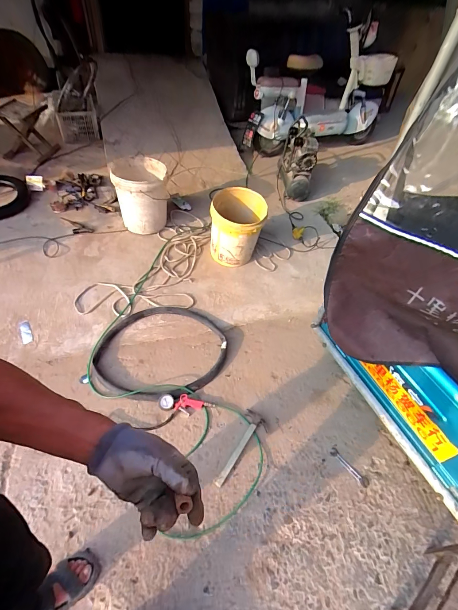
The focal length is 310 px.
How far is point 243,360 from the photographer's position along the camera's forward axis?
1.607m

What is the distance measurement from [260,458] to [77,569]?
712 millimetres

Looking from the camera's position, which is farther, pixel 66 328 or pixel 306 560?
pixel 66 328

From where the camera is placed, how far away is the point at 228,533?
108.2 cm

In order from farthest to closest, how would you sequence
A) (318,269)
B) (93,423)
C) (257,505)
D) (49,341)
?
(318,269) → (49,341) → (257,505) → (93,423)

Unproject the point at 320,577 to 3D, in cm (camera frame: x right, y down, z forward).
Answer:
(30.3, 90.7, 101.7)

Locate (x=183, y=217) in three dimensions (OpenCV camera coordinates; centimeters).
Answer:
(-32.3, -61.7, 215.5)

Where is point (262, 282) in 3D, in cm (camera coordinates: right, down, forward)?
(21.2, -14.3, 190.9)

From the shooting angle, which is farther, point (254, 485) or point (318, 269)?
point (318, 269)

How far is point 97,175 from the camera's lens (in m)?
2.251

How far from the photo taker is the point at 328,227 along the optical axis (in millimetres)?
2404

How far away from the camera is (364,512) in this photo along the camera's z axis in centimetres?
115.8

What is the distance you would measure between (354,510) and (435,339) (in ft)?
2.358

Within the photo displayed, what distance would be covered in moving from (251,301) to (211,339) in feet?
1.178

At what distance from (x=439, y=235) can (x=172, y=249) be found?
148.9 cm

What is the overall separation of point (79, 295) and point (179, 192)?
3.970 ft

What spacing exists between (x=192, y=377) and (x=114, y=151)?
2.033 metres

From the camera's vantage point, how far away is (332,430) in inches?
54.14

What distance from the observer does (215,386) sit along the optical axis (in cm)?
147.1

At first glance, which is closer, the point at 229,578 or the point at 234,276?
the point at 229,578

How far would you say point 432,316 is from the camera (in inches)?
33.80

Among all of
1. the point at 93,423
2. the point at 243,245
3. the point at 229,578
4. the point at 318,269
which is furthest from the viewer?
the point at 318,269

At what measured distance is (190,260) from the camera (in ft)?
6.403
